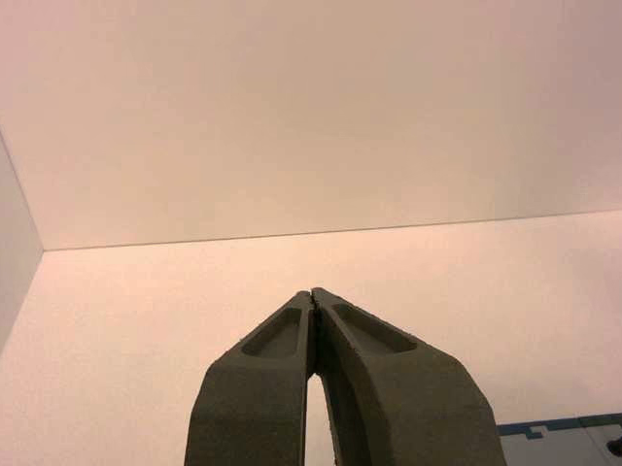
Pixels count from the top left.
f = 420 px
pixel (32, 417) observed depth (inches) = 17.4
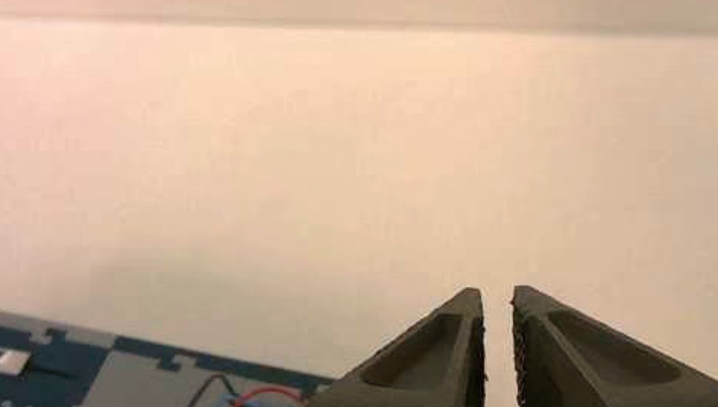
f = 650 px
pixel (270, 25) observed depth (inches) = 28.4
